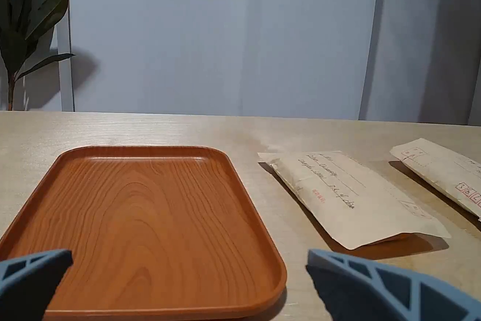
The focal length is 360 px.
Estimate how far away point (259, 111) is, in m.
1.574
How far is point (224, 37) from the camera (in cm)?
160.7
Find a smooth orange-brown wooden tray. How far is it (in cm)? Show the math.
Location: (161, 226)
Edges: (3, 235), (267, 232)
Size in the image = √((267 − 3)² + (235 − 232)²) = 264 px
True size ≈ 17.3 cm
Distance = focal length × true size ÷ size in the image = 360 × 17.3 ÷ 264 = 23.6 cm
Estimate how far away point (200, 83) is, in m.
1.668
